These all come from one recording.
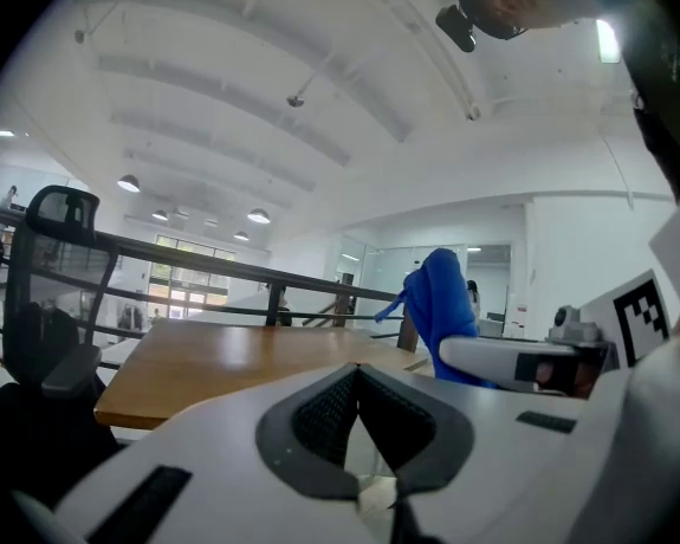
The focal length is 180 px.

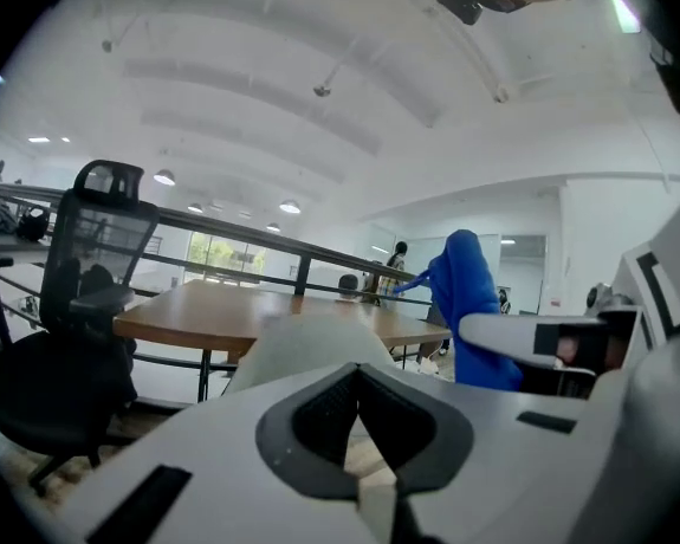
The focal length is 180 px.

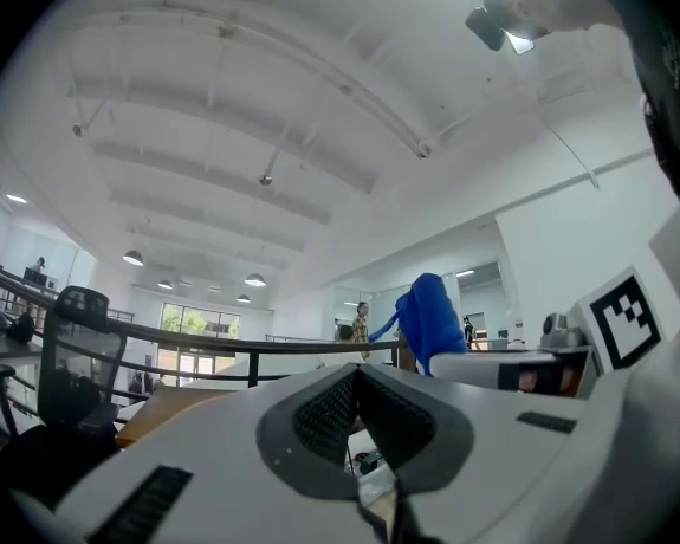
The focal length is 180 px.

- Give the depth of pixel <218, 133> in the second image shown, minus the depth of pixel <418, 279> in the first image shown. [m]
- 2.89 m.
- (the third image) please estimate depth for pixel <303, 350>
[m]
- ~1.20 m.
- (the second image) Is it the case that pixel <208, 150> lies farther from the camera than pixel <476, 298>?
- Yes.
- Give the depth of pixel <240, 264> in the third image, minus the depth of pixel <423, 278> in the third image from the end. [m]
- 5.45 m.
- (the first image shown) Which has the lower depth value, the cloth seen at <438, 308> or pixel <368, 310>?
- The cloth seen at <438, 308>.
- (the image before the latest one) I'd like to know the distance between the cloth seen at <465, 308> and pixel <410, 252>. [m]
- ~4.86 m.
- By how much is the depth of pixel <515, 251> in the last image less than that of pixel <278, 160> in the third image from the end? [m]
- 2.43 m.
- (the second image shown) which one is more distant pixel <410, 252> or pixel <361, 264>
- Pixel <410, 252>.
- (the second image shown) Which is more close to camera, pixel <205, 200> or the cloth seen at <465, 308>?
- The cloth seen at <465, 308>.
